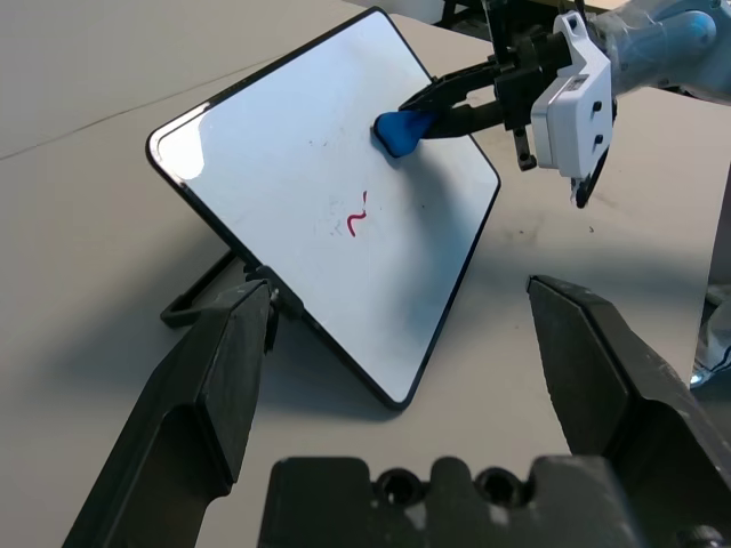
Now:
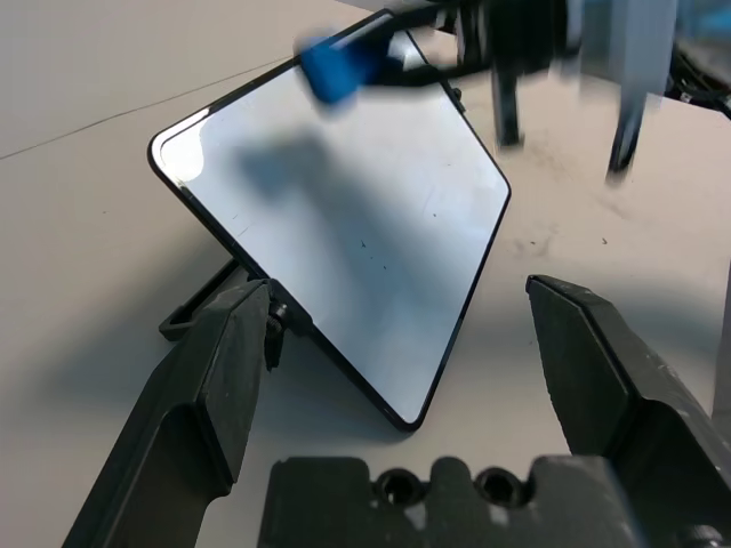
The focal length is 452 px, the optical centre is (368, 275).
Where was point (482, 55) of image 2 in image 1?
moved
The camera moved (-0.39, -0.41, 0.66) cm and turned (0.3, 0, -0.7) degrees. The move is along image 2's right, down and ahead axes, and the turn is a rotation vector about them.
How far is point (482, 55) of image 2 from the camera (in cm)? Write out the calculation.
Match in image 1: it moved, so can't triangulate
Depth ~ 22.5 cm
